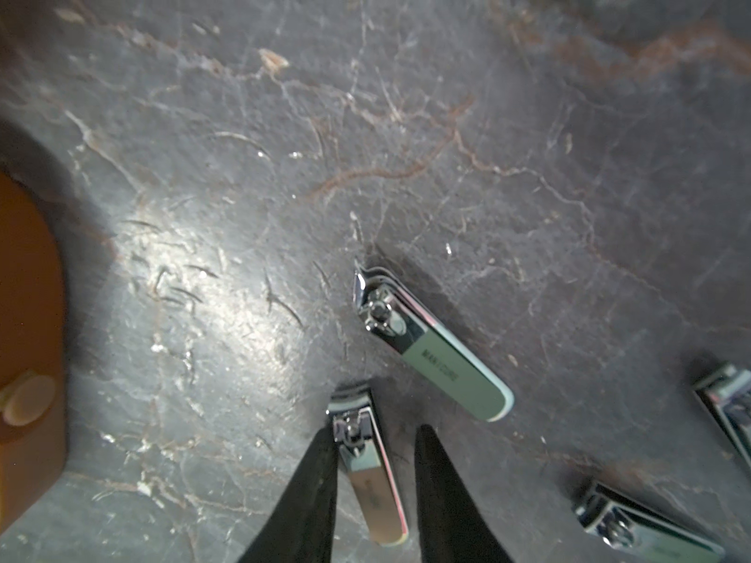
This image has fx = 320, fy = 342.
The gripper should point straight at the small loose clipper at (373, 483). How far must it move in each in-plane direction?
left: 0.2 centimeters, then down: 0.7 centimeters
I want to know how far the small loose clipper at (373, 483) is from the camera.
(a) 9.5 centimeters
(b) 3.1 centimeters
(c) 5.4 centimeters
a
